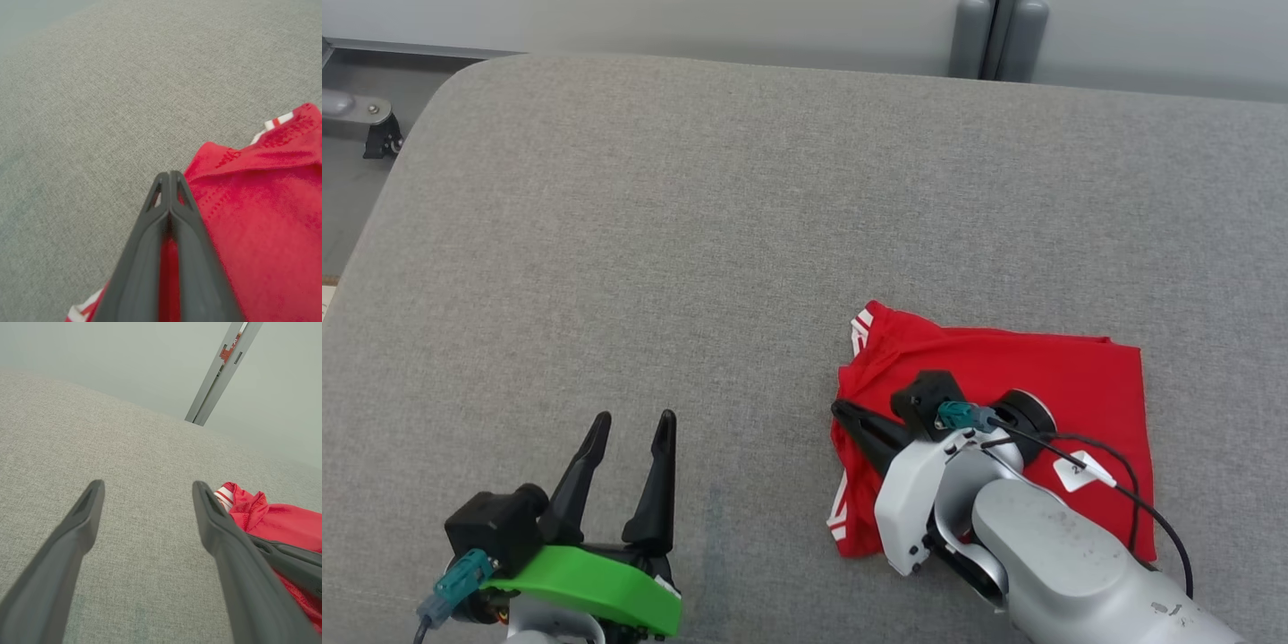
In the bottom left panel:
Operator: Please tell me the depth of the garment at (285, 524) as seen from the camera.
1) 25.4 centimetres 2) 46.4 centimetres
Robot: 1) 25.4 centimetres
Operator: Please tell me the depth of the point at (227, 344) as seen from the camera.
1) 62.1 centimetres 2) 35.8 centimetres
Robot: 1) 62.1 centimetres
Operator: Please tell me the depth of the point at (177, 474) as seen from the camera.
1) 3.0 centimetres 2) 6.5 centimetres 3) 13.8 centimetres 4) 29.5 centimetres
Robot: 4) 29.5 centimetres
